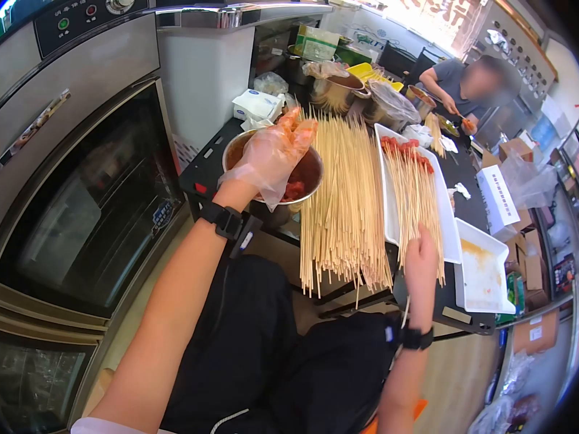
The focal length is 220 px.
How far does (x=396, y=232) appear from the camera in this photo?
45.1cm

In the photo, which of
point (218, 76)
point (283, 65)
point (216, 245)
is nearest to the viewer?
point (216, 245)

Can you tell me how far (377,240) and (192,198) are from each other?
36.8 centimetres

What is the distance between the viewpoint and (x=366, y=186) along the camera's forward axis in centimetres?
48.0

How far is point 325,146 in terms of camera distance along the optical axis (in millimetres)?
515

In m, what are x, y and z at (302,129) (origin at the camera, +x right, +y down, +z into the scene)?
(0.020, -0.124, 0.300)

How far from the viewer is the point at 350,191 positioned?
462 mm

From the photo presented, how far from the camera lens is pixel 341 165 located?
0.497 m

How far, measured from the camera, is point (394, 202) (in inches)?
19.31

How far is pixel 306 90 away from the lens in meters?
0.716

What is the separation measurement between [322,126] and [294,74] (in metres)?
0.328

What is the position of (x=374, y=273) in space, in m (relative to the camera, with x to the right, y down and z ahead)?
(0.158, 0.104, 0.382)

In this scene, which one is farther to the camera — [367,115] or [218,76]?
[367,115]

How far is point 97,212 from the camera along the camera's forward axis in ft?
1.298

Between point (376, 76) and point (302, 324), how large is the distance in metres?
1.141

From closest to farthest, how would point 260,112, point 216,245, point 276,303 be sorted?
point 216,245, point 276,303, point 260,112

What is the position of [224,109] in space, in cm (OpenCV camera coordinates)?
(-15.4, -26.4, 48.1)

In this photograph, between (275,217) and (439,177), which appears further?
(439,177)

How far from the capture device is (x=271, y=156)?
0.280 m

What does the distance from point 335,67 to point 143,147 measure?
24.79 inches

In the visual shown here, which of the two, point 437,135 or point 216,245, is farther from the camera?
point 437,135

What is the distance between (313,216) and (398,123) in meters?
0.487

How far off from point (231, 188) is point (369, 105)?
589 millimetres
